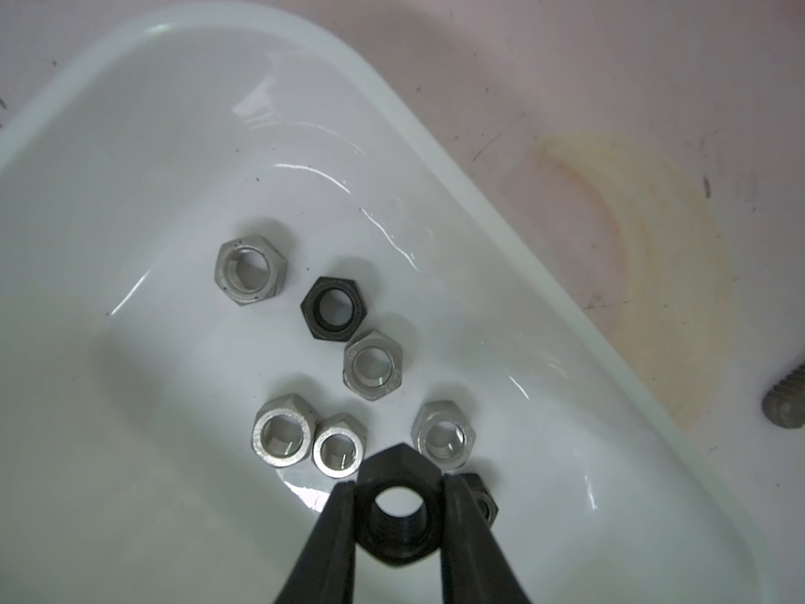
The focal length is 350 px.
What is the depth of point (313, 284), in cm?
13.4
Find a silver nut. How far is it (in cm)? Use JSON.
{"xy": [240, 289], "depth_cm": 13.5}
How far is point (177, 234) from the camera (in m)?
0.14
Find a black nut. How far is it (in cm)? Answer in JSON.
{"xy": [322, 329], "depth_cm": 13.6}
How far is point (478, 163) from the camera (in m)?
0.15
